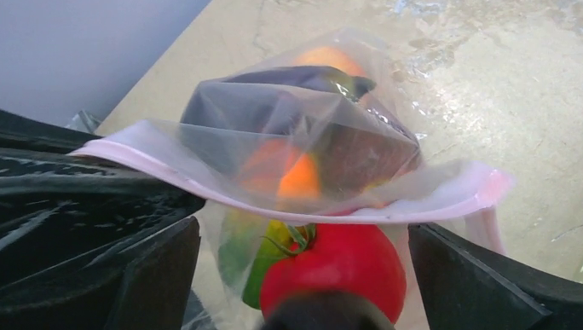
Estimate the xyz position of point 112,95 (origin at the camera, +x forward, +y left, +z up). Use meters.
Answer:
(0.525, 0.250, 0.096)

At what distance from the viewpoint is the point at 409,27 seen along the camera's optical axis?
0.36m

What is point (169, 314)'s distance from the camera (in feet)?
0.39

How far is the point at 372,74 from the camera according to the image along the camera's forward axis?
1.179ft

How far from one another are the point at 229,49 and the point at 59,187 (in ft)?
1.29

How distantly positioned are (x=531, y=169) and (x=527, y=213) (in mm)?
35

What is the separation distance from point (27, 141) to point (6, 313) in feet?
0.14

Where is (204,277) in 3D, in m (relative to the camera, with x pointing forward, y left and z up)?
(0.370, 0.085, -0.111)

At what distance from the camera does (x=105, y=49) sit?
476mm

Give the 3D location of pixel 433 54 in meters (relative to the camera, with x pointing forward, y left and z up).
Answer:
(0.339, -0.133, 0.103)

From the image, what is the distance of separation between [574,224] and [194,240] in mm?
267

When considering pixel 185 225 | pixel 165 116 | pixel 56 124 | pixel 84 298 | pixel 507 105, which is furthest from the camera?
pixel 56 124

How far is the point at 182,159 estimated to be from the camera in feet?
0.32

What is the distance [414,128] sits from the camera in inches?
12.82

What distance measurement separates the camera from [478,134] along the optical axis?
0.30 metres

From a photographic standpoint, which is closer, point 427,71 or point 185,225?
point 185,225

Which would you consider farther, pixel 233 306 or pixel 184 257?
pixel 233 306

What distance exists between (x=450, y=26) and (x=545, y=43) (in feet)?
0.27

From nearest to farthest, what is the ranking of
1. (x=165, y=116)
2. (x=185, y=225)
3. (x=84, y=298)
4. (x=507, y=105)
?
(x=84, y=298) < (x=185, y=225) < (x=507, y=105) < (x=165, y=116)

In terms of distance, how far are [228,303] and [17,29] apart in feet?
1.21

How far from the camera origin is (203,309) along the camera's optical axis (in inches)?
14.16

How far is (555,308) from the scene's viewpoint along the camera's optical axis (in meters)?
0.06

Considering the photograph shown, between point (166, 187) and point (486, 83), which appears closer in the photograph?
point (166, 187)
